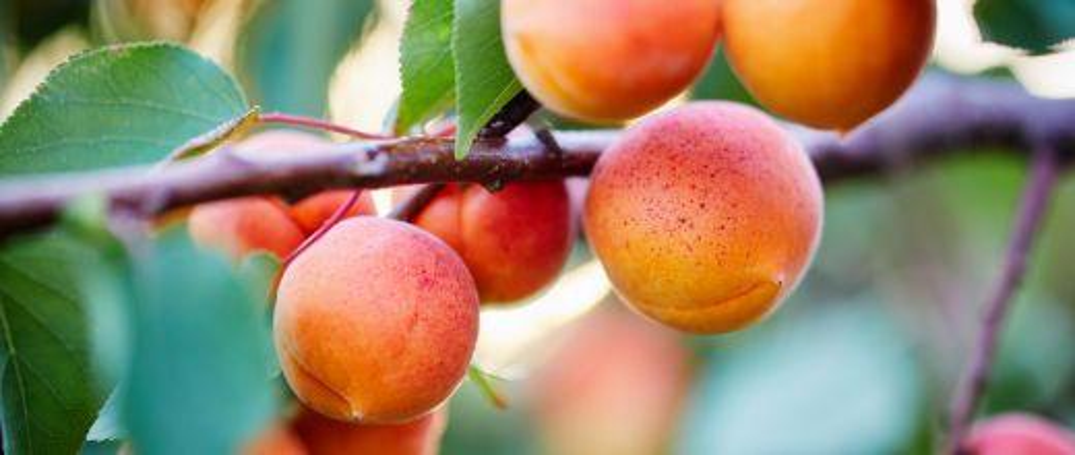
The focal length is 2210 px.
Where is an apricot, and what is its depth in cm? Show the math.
Pixel: (703, 216)
Edges: (588, 232), (821, 199)
Size in the image = sqrt((821 - 588)**2 + (232 - 199)**2) = 235 px
Real size ~ 4.5 cm
Depth = focal length * real size / size in the image = 2210 * 4.5 / 235 = 42.3 cm
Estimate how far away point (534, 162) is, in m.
0.438
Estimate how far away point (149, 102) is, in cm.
43.5
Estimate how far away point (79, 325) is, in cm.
41.9
